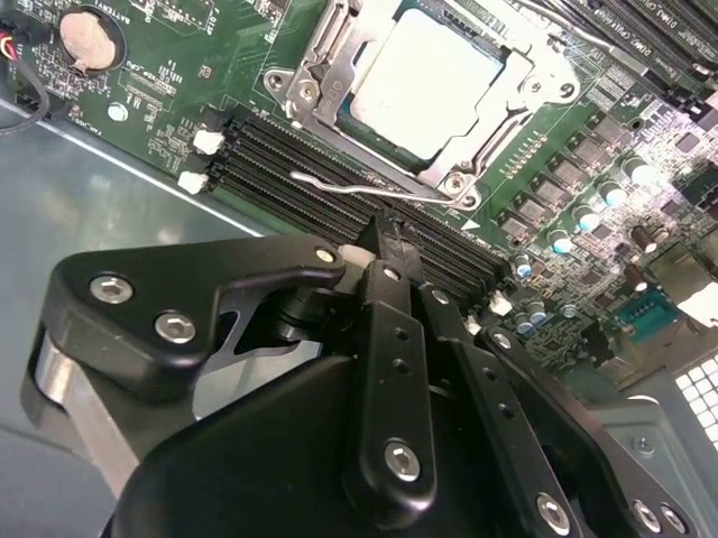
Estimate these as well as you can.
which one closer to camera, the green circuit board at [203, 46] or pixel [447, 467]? Pixel [447, 467]
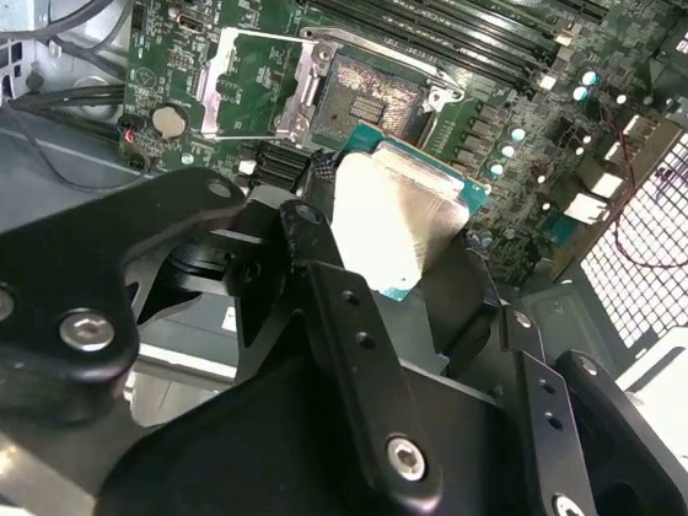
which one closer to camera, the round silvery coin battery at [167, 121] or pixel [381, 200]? Pixel [381, 200]
